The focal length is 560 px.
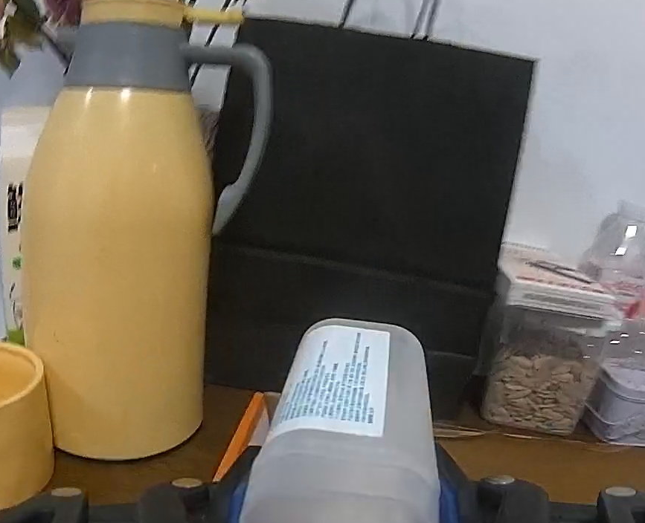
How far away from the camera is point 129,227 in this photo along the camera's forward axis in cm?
32.6

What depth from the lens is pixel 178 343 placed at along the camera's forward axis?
37.1cm

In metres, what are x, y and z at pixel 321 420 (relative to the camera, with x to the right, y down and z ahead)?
(0.000, 0.035, 0.117)

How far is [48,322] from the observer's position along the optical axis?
13.06 inches

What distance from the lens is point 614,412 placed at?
0.462m

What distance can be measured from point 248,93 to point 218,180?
79mm

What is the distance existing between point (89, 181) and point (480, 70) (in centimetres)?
30.6

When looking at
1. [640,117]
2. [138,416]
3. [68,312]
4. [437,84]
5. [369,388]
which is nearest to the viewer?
[369,388]

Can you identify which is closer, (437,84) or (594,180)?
(437,84)

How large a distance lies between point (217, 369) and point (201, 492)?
1.346 feet

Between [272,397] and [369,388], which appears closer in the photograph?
[369,388]

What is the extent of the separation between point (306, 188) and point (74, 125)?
20.6cm

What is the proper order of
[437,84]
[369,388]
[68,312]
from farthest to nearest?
[437,84] → [68,312] → [369,388]

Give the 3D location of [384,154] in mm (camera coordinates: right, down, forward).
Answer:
(50, -88, 451)

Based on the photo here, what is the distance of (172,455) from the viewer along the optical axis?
1.240 feet

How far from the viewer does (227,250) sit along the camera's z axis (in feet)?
1.567

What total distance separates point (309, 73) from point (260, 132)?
0.123 m

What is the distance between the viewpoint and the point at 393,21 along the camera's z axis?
0.524m

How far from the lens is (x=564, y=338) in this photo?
453 millimetres

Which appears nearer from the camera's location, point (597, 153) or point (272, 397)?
point (272, 397)

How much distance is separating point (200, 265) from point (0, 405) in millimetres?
165

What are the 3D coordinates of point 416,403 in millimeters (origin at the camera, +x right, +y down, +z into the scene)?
(23, 35, 133)

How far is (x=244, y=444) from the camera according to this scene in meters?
0.291
